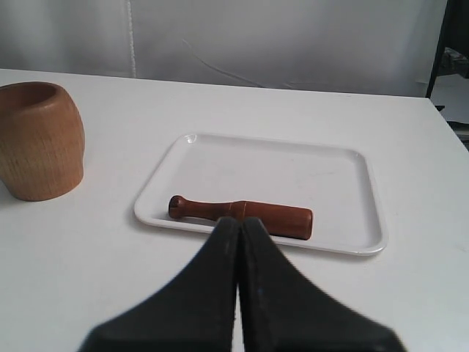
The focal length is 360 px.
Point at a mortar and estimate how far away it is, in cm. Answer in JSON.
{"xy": [39, 139], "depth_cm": 36.6}
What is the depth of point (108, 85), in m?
0.708
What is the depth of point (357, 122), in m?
0.609
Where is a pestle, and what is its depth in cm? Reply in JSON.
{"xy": [281, 219], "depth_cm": 35.6}
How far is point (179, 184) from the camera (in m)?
0.446
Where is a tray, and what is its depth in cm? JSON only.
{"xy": [278, 166], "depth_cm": 48.6}
